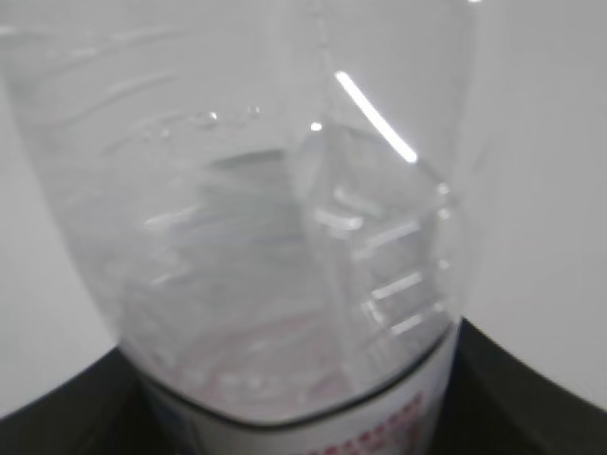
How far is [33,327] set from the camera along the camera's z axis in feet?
0.885

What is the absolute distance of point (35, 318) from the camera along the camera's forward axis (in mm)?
271

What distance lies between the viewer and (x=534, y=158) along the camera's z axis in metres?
0.300

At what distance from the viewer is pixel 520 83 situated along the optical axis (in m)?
0.318

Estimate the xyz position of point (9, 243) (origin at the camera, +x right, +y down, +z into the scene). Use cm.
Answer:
(-18.6, 2.1, 29.4)

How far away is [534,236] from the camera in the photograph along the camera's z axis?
282mm

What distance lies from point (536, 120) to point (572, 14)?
91 millimetres

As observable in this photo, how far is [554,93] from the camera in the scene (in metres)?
0.312

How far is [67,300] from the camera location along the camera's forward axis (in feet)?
0.908

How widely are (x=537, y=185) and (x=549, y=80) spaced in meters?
0.078

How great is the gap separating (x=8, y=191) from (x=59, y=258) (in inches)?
2.46

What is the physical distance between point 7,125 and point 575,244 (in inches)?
14.52

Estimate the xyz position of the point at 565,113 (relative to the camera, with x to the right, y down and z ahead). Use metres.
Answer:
(0.171, -0.064, 0.309)

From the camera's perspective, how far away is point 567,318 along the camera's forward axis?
25.9 centimetres

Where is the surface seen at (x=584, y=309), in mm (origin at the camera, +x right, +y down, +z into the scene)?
(154, 55, 259)

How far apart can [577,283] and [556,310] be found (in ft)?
0.066

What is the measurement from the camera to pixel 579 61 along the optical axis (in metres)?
0.318
